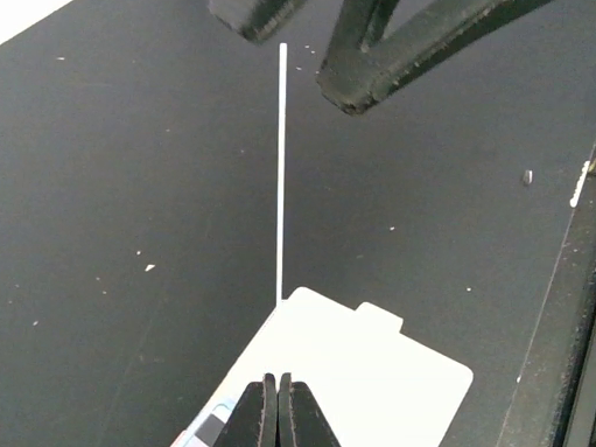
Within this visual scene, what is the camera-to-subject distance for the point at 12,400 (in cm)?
24.4

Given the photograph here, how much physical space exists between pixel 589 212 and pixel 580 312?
0.071 m

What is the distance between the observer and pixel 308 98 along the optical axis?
1.318 ft

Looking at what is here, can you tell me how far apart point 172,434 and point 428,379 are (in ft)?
0.423

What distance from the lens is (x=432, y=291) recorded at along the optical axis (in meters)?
0.255

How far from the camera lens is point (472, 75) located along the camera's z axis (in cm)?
38.7

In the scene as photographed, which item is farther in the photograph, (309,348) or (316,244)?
(316,244)

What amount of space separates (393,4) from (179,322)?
207 mm

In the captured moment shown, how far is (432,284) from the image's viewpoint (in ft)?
0.850

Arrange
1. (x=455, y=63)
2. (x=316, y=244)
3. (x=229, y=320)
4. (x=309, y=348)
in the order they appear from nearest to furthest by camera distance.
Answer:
1. (x=309, y=348)
2. (x=229, y=320)
3. (x=316, y=244)
4. (x=455, y=63)

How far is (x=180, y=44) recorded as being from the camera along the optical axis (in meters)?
0.514

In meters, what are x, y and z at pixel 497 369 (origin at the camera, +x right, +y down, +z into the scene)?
(0.096, 0.071, 0.221)

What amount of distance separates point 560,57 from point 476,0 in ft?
1.135

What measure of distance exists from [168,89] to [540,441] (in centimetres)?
41.3

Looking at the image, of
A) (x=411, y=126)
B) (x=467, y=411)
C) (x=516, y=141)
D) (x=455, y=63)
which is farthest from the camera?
(x=455, y=63)

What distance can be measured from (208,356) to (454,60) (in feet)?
1.061

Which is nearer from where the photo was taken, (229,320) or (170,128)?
(229,320)

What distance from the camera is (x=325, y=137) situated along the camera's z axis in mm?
361

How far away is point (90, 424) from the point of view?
22.9 centimetres

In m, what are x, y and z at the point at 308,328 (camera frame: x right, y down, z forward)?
(0.005, 0.056, 0.242)

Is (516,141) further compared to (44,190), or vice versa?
(44,190)

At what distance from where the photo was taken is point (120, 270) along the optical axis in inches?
11.80

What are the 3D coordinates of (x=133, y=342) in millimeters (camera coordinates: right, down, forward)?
(-96, 69, 259)
